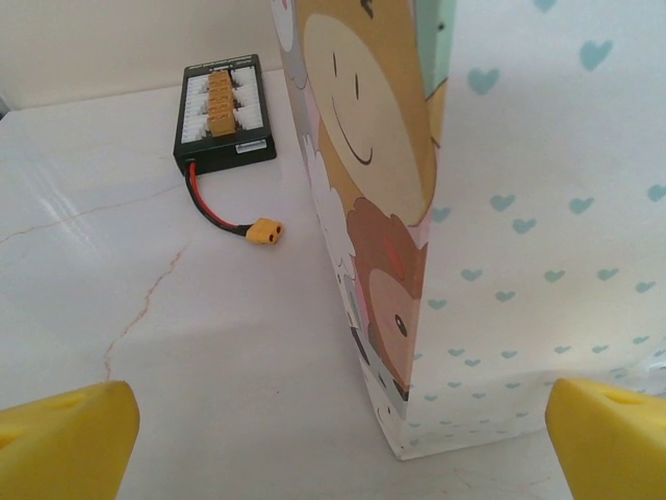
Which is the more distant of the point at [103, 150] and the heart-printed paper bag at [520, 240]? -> the point at [103, 150]
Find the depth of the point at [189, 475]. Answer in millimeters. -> 152 mm
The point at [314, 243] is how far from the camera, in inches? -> 8.9 in
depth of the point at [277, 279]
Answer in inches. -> 8.3 in
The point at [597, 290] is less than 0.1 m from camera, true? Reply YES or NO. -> YES
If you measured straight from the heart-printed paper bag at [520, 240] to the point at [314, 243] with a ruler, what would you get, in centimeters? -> 16.4 cm
